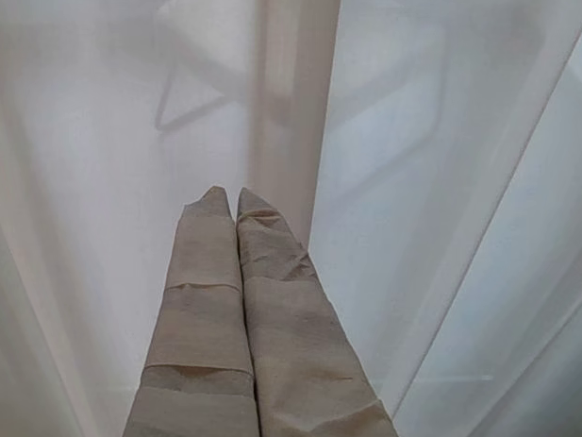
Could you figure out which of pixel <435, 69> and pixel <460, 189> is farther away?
Pixel <460, 189>
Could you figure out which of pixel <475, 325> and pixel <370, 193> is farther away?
Pixel <475, 325>
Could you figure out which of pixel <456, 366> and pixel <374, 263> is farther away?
Pixel <456, 366>
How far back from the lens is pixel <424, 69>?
54.5 cm
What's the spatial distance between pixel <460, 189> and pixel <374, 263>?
12.2 cm
